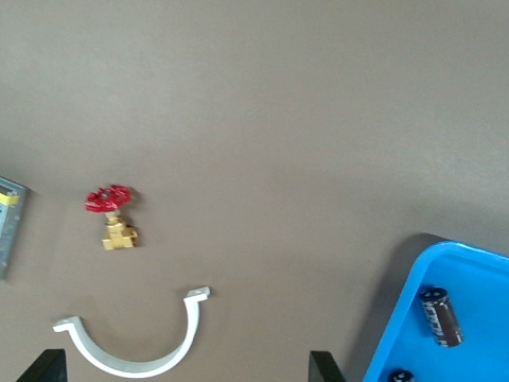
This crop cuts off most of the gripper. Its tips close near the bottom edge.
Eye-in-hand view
* **lens-to-electrolytic capacitor near (437, 306) distance:** 44.4 centimeters
* **lens-to-red-handled brass valve near (105, 202) distance:** 44.8 centimeters
* **left-right and up-down from the gripper axis to the red-handled brass valve near (105, 202):** left 10.8 centimeters; up 5.4 centimeters
* **the electrolytic capacitor near (437, 306) L/R of the gripper:** right
